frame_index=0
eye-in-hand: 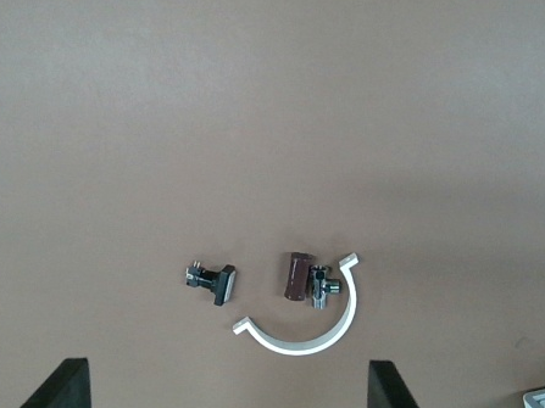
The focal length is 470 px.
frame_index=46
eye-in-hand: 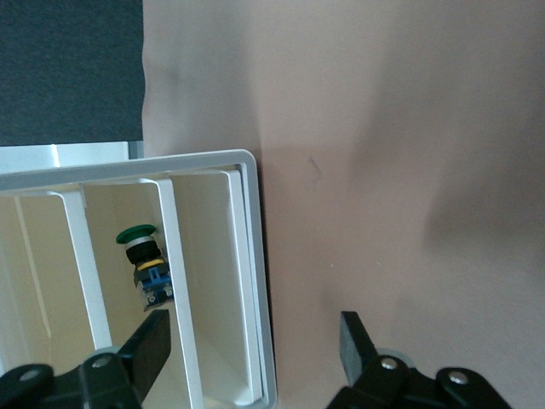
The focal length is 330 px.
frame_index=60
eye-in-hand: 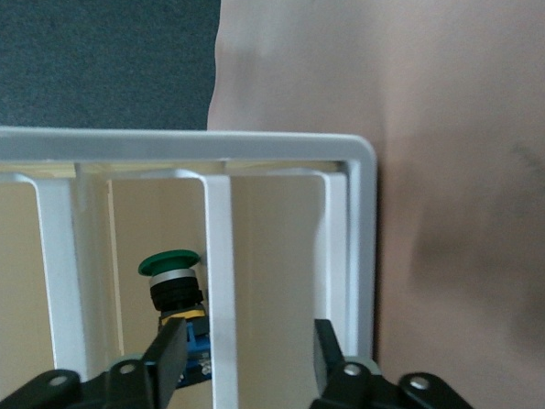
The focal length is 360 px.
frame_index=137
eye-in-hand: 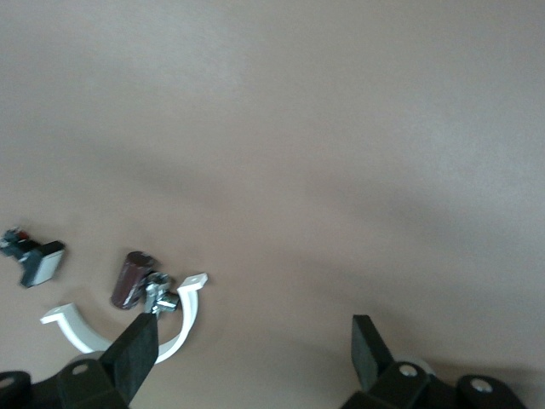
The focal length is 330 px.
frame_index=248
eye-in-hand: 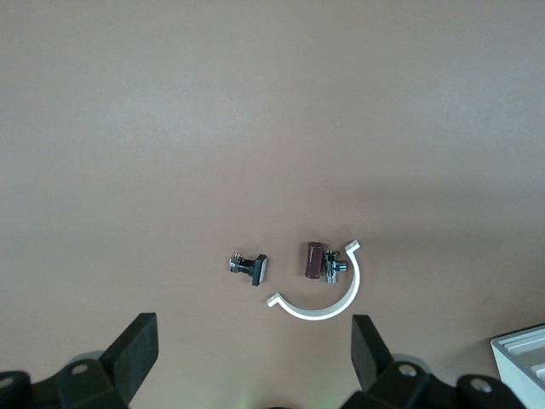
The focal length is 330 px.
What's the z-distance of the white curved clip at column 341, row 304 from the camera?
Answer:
about 0.602 m
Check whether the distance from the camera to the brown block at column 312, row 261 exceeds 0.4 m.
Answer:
yes
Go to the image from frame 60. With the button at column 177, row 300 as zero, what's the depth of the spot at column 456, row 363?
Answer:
about -0.058 m
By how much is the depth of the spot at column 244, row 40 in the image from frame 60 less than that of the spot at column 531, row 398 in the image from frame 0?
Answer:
0.265 m
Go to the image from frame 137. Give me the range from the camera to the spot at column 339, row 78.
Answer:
about 0.314 m
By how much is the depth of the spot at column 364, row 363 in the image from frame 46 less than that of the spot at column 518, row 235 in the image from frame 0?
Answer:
0.529 m
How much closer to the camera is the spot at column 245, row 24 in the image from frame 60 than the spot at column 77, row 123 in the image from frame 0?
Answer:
0.224 m
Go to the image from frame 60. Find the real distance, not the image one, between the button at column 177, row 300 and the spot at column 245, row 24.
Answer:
about 0.324 m
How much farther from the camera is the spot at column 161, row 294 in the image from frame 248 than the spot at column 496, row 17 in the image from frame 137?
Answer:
0.337 m
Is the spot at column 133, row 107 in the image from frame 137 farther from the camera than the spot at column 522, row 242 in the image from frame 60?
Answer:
yes
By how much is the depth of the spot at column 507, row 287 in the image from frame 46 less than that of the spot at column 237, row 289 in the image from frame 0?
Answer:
0.513 m
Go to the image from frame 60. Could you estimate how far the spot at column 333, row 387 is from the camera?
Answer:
about 0.102 m
